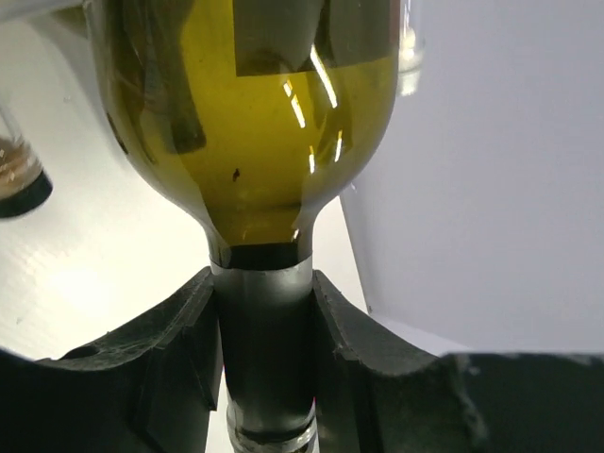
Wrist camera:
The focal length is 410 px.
the point at (54, 270) depth (inches): 9.7
the point at (471, 196) depth (inches): 21.0
the point at (528, 104) depth (inches): 15.7
